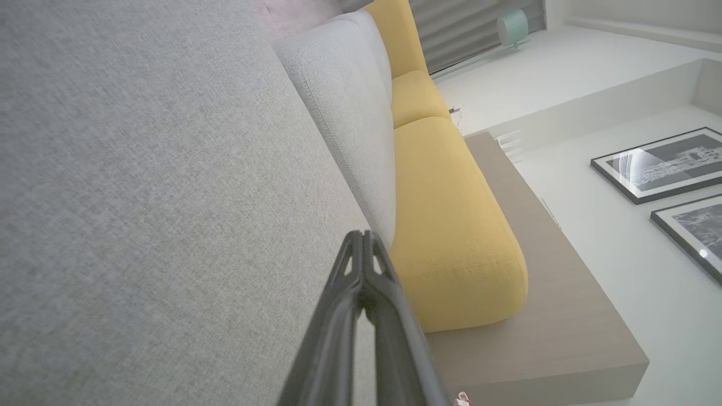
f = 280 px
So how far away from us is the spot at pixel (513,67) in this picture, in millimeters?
About 2451 mm

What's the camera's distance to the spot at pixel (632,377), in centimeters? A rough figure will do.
About 71 cm

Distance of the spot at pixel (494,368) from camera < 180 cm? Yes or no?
Yes

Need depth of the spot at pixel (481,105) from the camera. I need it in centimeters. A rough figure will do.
About 211 cm

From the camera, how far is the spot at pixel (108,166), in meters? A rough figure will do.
About 0.12 m

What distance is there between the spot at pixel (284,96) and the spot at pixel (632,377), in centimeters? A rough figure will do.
About 109 cm

